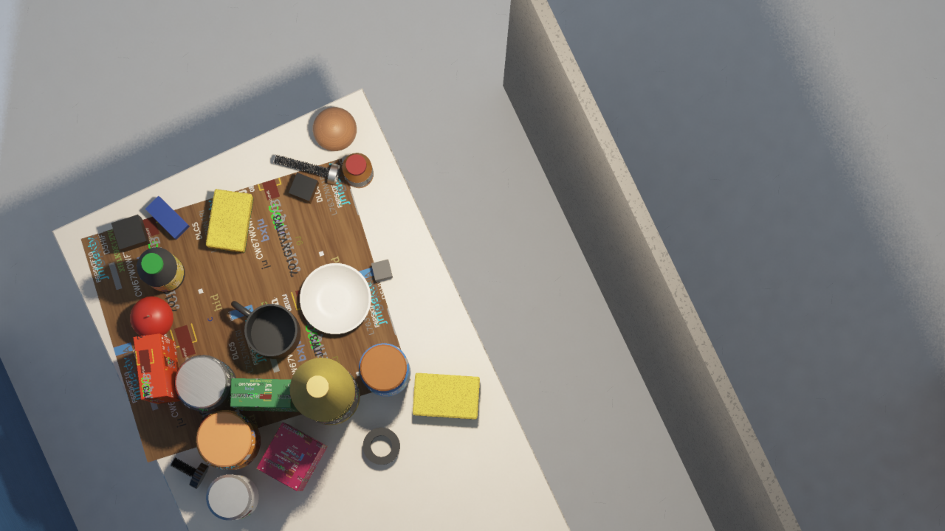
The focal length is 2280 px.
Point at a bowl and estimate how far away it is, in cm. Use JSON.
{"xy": [335, 298], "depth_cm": 343.3}
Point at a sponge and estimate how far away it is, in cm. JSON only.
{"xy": [446, 396], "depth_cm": 338.9}
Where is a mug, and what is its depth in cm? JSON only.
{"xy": [270, 330], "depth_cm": 342.8}
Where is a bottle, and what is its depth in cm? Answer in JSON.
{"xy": [358, 170], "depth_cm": 335.4}
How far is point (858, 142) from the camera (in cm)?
410.3
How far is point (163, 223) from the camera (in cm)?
342.7
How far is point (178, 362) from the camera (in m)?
3.427
